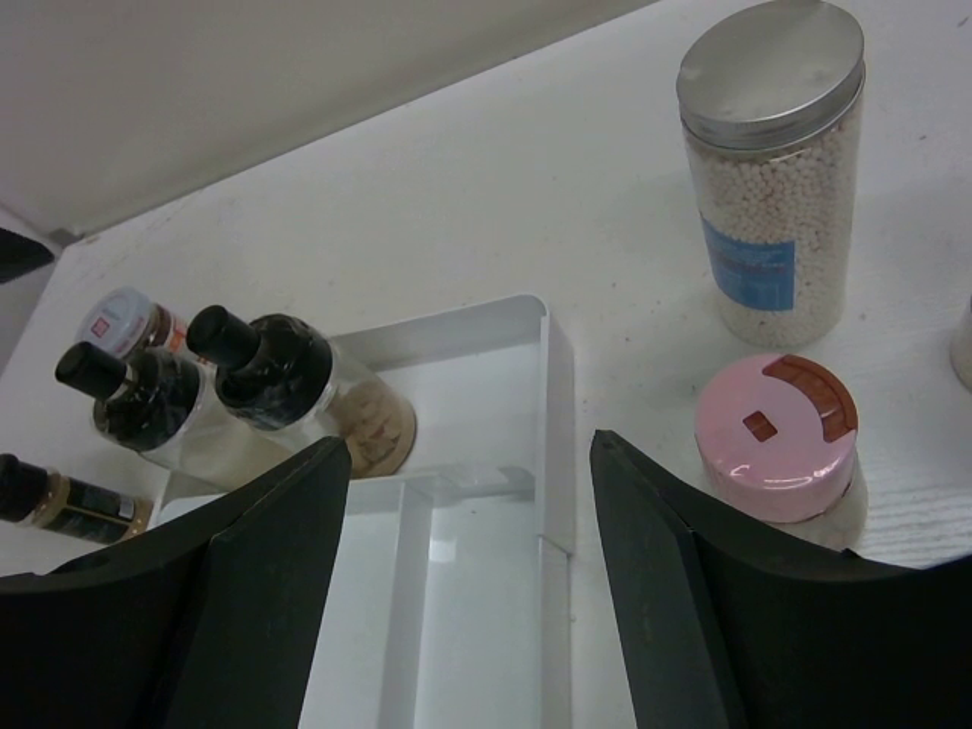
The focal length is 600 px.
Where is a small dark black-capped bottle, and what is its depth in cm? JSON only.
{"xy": [38, 497], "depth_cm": 37.5}
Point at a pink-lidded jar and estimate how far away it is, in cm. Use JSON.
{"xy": [775, 416], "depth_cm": 18.2}
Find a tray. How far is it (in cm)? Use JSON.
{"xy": [447, 623], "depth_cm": 30.4}
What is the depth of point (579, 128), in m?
0.445
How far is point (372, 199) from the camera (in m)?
0.513
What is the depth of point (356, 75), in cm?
57.3
